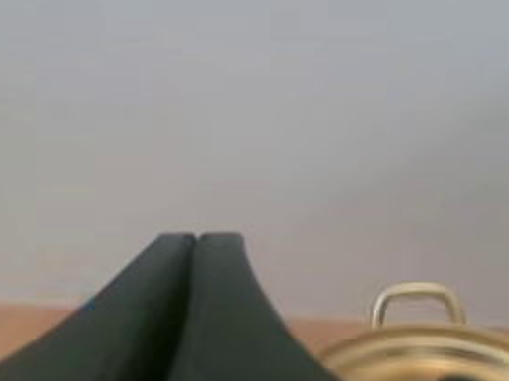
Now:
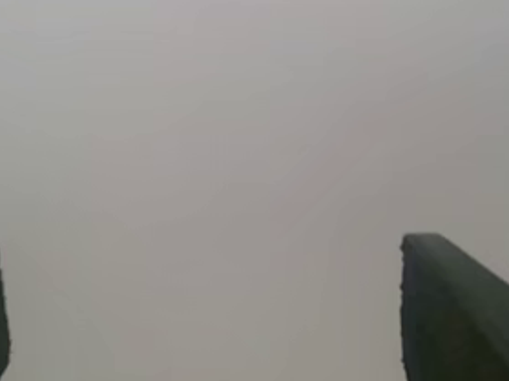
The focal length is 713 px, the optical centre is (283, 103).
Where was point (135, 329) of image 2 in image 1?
out of view
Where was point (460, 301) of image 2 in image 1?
on the gripper
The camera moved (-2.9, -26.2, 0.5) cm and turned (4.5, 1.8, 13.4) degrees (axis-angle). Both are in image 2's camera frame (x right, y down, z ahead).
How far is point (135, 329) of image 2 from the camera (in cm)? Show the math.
Match in image 1: out of view, so can't triangulate
Depth by eye: about 43.5 cm
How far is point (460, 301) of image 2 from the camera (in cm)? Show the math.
Match in image 1: it moves with the camera, so can't triangulate
Depth by eye: about 9.0 cm
